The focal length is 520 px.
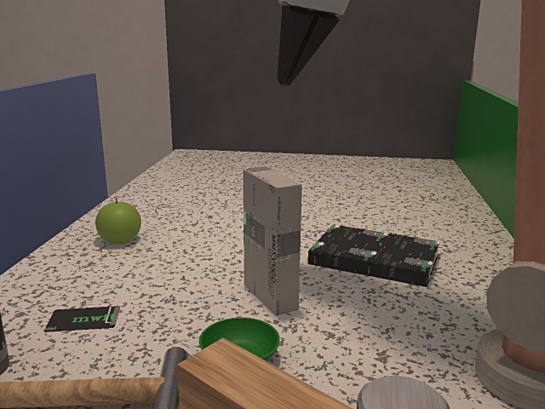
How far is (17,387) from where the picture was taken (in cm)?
51.6

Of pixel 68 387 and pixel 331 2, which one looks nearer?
pixel 68 387

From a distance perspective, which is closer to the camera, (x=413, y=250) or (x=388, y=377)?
(x=388, y=377)

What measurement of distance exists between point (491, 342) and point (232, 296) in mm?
342

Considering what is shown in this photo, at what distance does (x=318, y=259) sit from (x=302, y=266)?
0.092ft

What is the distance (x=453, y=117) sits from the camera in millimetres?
1466

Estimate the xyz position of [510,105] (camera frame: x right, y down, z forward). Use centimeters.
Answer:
(46.0, -19.2, 101.0)

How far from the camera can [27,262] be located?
2.763 ft

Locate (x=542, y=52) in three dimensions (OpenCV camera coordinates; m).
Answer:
(0.237, -0.133, 0.458)

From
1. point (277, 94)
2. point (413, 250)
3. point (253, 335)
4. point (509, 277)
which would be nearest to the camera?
point (509, 277)

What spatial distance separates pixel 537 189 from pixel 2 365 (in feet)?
1.908

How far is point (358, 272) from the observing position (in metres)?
0.810

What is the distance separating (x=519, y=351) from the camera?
53.6 cm

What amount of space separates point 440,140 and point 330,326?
97.8 centimetres

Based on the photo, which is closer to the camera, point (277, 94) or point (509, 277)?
point (509, 277)

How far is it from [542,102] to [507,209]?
1.895 ft

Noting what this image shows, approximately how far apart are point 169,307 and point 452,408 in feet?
1.235

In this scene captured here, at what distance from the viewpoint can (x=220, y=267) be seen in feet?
2.724

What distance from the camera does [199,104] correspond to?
1.554 metres

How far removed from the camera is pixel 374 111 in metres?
1.491

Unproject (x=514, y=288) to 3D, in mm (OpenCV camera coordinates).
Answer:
(236, 82, 510)

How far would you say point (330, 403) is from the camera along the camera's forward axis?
42.6cm

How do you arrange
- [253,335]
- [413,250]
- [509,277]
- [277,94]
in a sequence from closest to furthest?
[509,277], [253,335], [413,250], [277,94]
